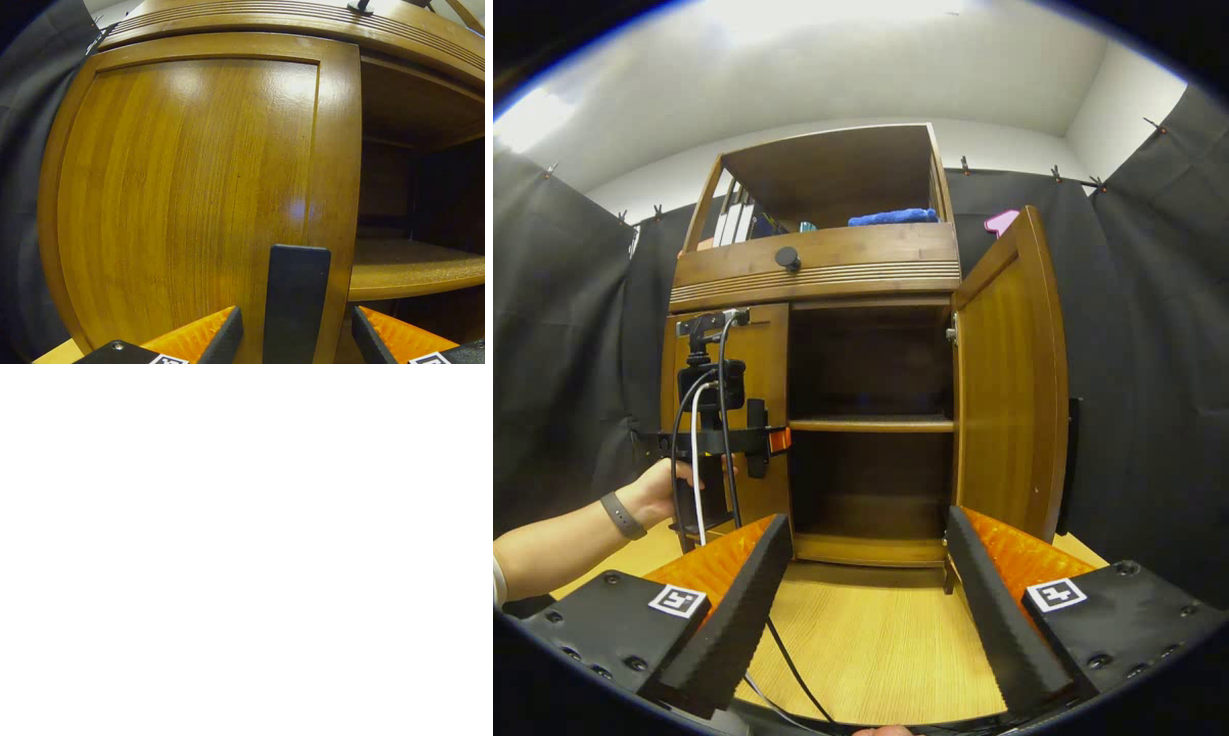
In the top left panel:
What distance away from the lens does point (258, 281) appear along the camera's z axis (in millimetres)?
141

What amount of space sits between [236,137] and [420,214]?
1.679 ft

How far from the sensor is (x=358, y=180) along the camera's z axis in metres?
0.140

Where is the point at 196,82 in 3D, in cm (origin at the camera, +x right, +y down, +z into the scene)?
(-4.0, -8.6, 16.2)

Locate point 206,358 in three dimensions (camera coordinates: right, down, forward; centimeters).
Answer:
(-2.4, 9.0, 7.8)

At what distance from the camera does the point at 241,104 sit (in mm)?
156

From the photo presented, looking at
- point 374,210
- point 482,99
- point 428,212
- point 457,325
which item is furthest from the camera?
point 374,210

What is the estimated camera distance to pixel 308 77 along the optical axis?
15.2cm

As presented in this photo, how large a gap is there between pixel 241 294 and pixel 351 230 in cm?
8.9

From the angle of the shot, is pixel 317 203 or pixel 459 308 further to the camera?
pixel 459 308

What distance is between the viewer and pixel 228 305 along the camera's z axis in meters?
0.143

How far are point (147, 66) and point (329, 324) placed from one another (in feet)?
0.891

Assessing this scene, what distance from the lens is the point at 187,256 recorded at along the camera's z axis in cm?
15.0

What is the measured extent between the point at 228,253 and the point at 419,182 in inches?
20.58

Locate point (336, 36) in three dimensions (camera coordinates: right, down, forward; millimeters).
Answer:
(70, -148, 154)

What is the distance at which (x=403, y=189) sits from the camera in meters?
0.471

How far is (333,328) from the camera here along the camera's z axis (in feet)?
0.406

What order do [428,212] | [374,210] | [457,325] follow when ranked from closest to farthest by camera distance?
1. [457,325]
2. [428,212]
3. [374,210]

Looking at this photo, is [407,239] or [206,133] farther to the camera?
[407,239]

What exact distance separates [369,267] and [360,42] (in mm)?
259

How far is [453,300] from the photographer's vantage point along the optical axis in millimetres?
241

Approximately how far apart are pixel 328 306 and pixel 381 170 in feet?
1.515

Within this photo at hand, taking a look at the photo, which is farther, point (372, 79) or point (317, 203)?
point (372, 79)
